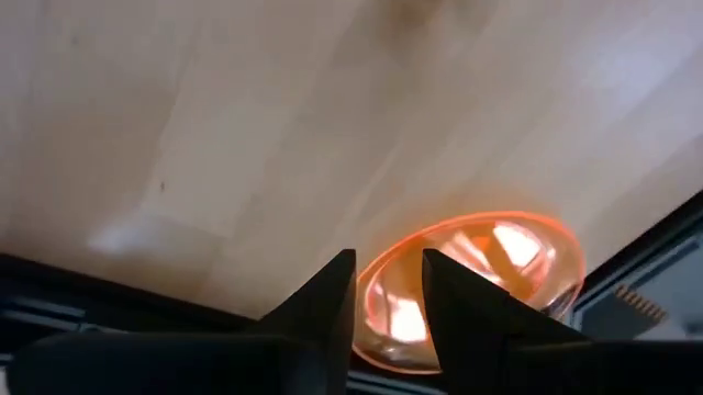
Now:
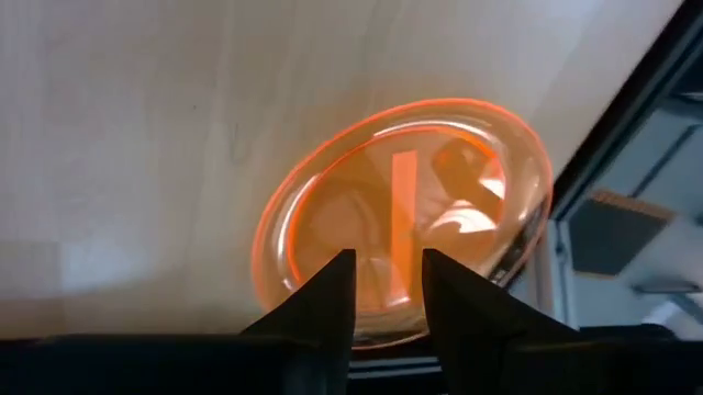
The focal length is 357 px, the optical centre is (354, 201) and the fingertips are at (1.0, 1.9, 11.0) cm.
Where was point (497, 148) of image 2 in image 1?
[546, 248]
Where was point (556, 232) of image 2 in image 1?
[571, 319]
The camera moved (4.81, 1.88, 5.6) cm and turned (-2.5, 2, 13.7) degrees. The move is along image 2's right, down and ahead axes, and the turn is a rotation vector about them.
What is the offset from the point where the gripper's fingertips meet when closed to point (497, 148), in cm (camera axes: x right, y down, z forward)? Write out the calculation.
Same point in image 1: (546, 248)
Lens distortion: small
With the camera's turn undone = (546, 248) rotated by (2.5, -2, -13.7) degrees = (534, 187)
Shift in y = 187 - 148 = 39 px
Pixels from centre = 187 - 201 = -14 px
Depth = (focal length * move down - pixels from centre * move ahead) / shift = (357 * 1.88 - (-14) * 5.6) / 39 = (671.16 - (-78.4)) / 39 = 749.56 / 39 = 19.2 cm
Right of the camera = (x - centre x) * depth / focal length = (497 - 354) * 19.2 / 357 = 7.7 cm
Down from the camera = (y - centre y) * depth / focal length = (148 - 201) * 19.2 / 357 = -2.9 cm
Offset = (right, down, depth) - fingertips = (7.7, -2.9, 19.2) - (1.0, 1.9, 11.0) = (6.7, -4.8, 8.2) cm
Between the fingers? no
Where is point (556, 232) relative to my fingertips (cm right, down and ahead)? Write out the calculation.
Same point in image 1: (571, 319)
Lens distortion: small
With the camera's turn undone = (571, 319) rotated by (2.5, -2, -13.7) degrees = (571, 249)
Shift in y = 249 - 232 = 17 px
Pixels from centre = 249 - 201 = 48 px
Depth = (focal length * move down - pixels from centre * move ahead) / shift = (357 * 1.88 - 48 * 5.6) / 17 = (671.16 - 268.8) / 17 = 402.36 / 17 = 23.7 cm
Right of the camera ~ 13.6 cm
Down from the camera ~ 2.1 cm
Offset = (right, down, depth) - fingertips = (13.6, 2.1, 23.7) - (1.0, 1.9, 11.0) = (12.6, 0.2, 12.7) cm
Between the fingers? no
